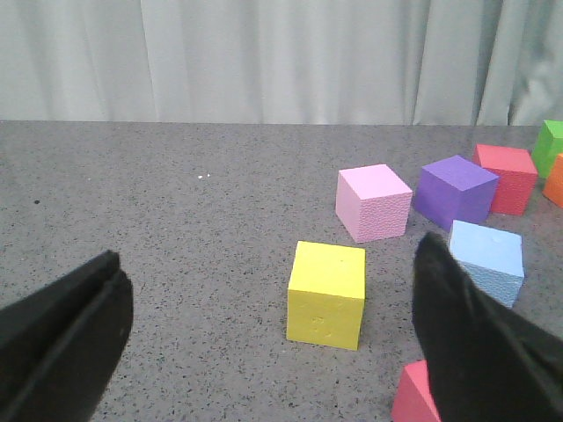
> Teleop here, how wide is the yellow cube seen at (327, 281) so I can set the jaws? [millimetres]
59 mm
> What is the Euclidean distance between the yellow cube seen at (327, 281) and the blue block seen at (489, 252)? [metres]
0.151 m
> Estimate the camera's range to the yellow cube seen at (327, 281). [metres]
0.344 m
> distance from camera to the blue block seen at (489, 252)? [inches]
15.0 in
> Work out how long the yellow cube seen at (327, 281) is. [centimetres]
8.3 cm
